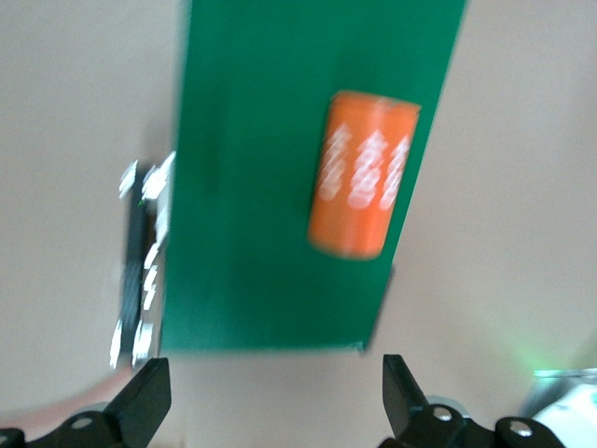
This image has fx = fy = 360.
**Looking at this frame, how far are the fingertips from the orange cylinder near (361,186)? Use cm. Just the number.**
10.3

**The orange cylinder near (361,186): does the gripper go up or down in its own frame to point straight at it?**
up

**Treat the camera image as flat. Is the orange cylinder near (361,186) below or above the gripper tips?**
above

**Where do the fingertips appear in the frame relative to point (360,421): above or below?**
above

